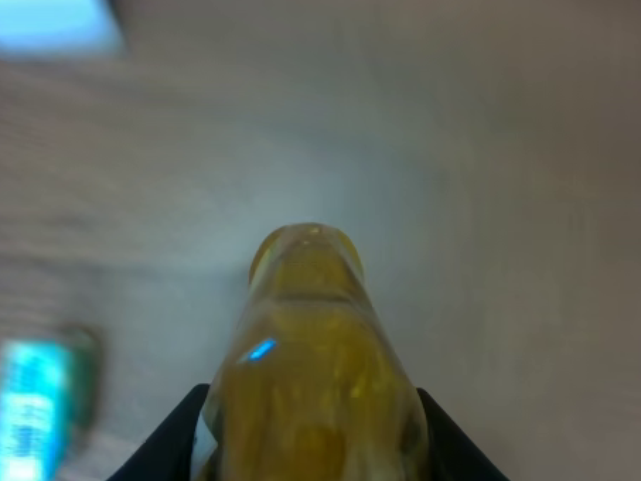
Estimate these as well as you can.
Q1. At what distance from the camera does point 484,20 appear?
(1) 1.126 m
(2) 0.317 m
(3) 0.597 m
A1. (2) 0.317 m

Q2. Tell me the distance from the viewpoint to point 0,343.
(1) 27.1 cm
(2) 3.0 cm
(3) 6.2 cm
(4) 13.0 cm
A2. (1) 27.1 cm

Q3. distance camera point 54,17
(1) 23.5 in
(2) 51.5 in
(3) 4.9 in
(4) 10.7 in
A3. (4) 10.7 in

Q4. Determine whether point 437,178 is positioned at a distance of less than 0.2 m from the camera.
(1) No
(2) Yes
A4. (1) No

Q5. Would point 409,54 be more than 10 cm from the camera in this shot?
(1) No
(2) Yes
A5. (2) Yes

